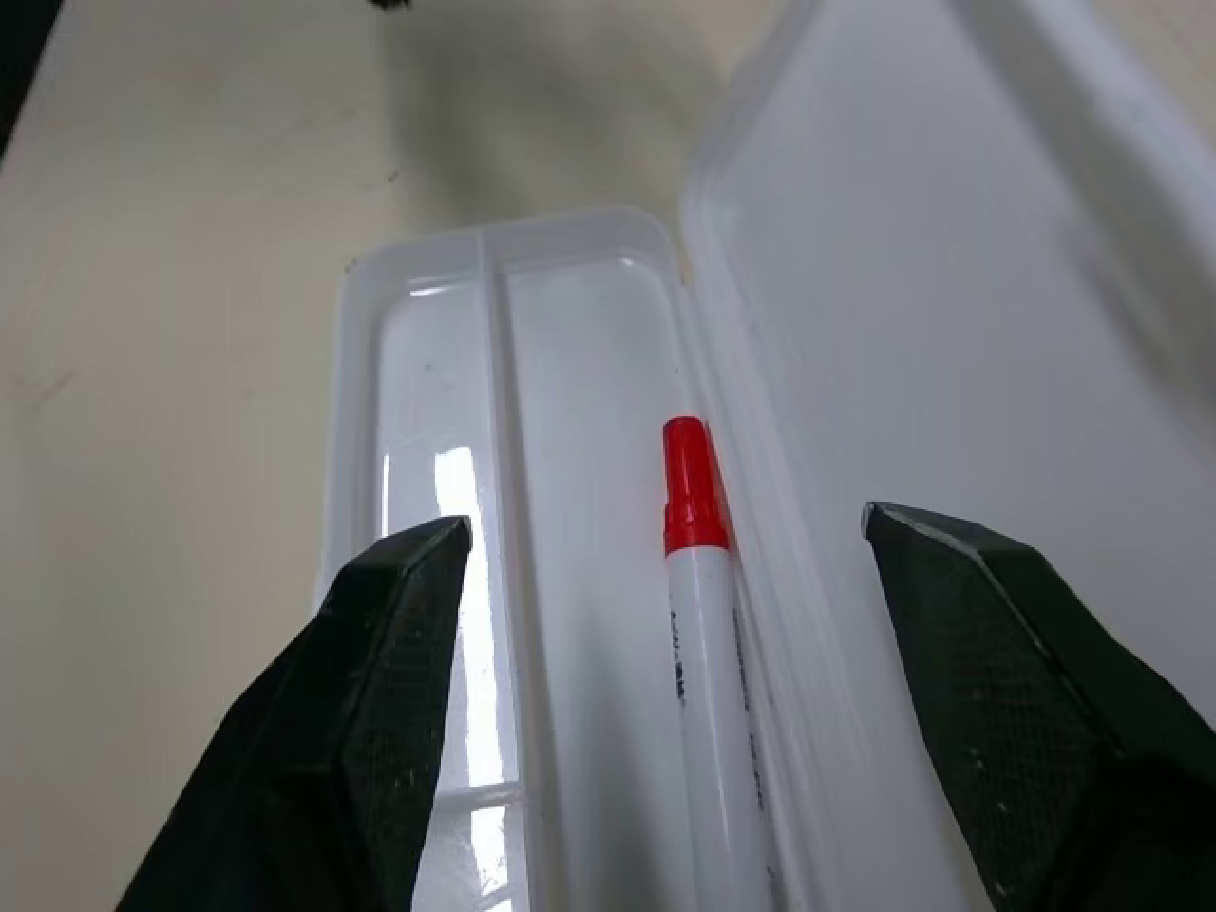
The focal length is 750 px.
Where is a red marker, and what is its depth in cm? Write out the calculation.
Position in the image: (707, 629)
Endpoints: (675, 668), (741, 661)
Size in the image = √((741 − 675)² + (668 − 661)²) = 66 px
Real size ≈ 1.3 cm
Distance = focal length × real size / size in the image = 750 × 1.3 / 66 = 14.8 cm
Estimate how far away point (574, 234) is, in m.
0.217
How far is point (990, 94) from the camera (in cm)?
10.7
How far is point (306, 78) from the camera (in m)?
0.276
